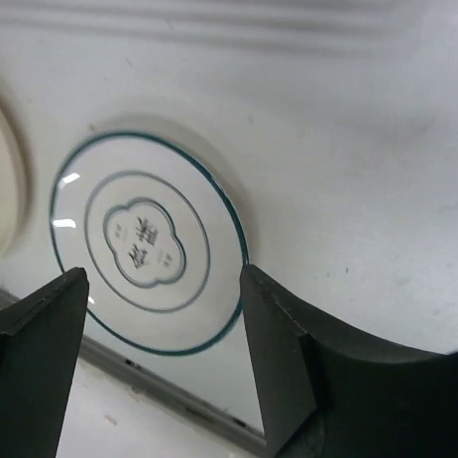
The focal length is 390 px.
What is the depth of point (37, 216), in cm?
37.0
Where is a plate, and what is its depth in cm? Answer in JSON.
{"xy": [141, 217], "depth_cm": 29.4}
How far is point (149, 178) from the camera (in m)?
0.278
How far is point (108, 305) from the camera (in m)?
0.344
